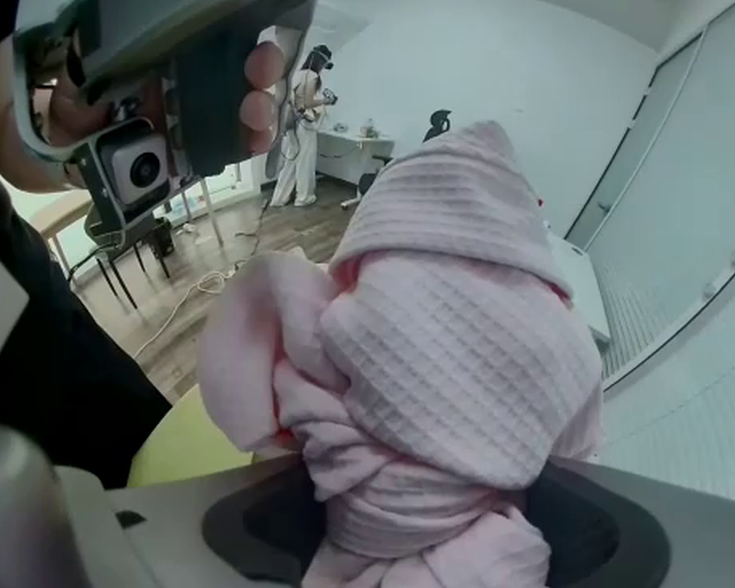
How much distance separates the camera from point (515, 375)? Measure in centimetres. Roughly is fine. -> Approximately 5 cm.
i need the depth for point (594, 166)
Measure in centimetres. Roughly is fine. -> Approximately 147 cm.
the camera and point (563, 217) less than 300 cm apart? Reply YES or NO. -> YES.
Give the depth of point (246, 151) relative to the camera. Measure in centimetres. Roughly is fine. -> Approximately 12 cm.
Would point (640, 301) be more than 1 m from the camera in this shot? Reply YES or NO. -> NO.
